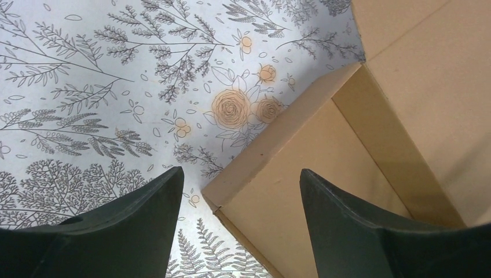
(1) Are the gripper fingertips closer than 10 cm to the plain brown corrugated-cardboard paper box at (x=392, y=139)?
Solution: No.
